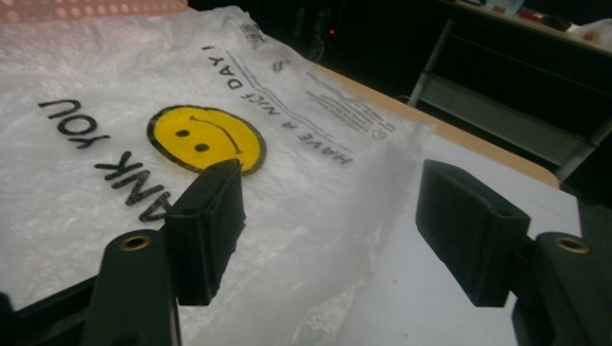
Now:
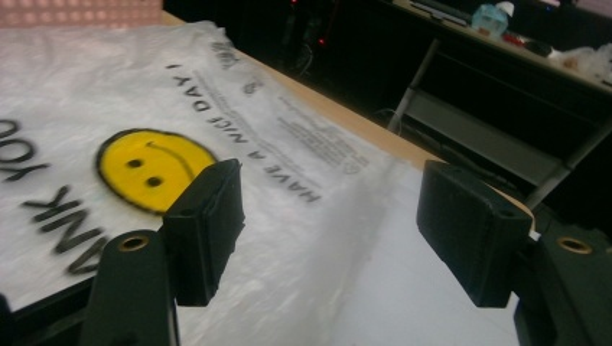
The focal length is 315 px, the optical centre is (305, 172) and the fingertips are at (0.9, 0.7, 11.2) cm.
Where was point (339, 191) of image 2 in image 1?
[369, 153]
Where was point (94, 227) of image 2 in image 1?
[156, 184]
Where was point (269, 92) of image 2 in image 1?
[296, 69]
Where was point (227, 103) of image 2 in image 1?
[257, 80]
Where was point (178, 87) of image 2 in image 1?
[213, 67]
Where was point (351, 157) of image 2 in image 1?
[378, 124]
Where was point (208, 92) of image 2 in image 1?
[240, 71]
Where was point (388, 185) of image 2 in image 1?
[416, 144]
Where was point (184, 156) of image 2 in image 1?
[223, 127]
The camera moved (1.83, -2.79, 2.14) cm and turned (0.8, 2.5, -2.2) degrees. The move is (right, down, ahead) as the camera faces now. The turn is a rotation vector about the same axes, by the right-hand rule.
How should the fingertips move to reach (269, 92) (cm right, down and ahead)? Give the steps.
Match in image 1: (296, 69)
Lens distortion: small
With the camera's turn undone = (296, 69) rotated by (-0.8, -2.5, 2.2) degrees = (286, 73)
Disparity in y = 73 − 92 = -19 px
Pixels from centre = 73 − 172 = -99 px
Depth = (focal length × move down − pixels from centre × move ahead) / disparity = (315 × (-2.79) − (-99) × 2.14) / (-19) = (-878.85 − (-211.86)) / (-19) = -666.99 / (-19) = 35.1 cm
Right of the camera = (x − centre x) × depth / focal length = (269 − 305) × 35.1 / 315 = -4.0 cm
Down from the camera = (y − centre y) × depth / focal length = (92 − 172) × 35.1 / 315 = -8.9 cm
Offset = (right, down, depth) − fingertips = (-4.0, -8.9, 35.1) − (0.9, 0.7, 11.2) = (-4.9, -9.6, 23.9) cm
Is that point where the fingertips would close? no
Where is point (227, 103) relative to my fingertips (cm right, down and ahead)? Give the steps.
Match in image 1: (257, 80)
Lens distortion: small
With the camera's turn undone = (257, 80) rotated by (-0.8, -2.5, 2.2) degrees = (247, 82)
Disparity in y = 82 − 103 = -21 px
Pixels from centre = 82 − 172 = -90 px
Depth = (focal length × move down − pixels from centre × move ahead) / disparity = (315 × (-2.79) − (-90) × 2.14) / (-21) = (-878.85 − (-192.6)) / (-21) = -686.25 / (-21) = 32.7 cm
Right of the camera = (x − centre x) × depth / focal length = (227 − 305) × 32.7 / 315 = -8.1 cm
Down from the camera = (y − centre y) × depth / focal length = (103 − 172) × 32.7 / 315 = -7.2 cm
Offset = (right, down, depth) − fingertips = (-8.1, -7.2, 32.7) − (0.9, 0.7, 11.2) = (-9.0, -7.9, 21.5) cm
Is that point where the fingertips would close? no
